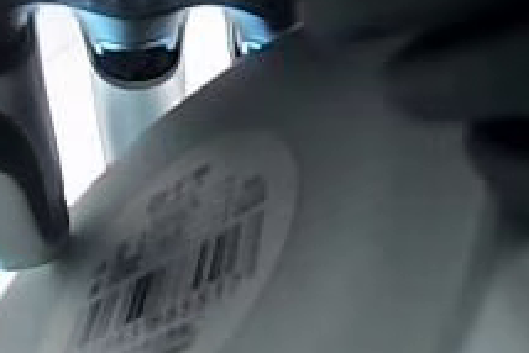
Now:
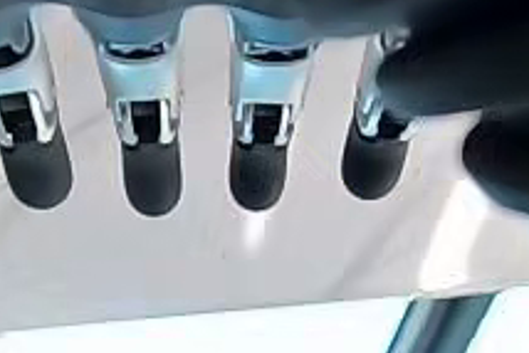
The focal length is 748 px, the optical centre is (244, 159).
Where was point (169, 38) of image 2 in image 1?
on the gripper
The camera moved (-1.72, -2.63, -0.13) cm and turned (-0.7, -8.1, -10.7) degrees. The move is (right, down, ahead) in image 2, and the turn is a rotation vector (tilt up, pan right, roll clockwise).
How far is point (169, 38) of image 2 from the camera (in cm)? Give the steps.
In image 1: it moves with the camera, so can't triangulate
Estimated depth ≈ 14.0 cm
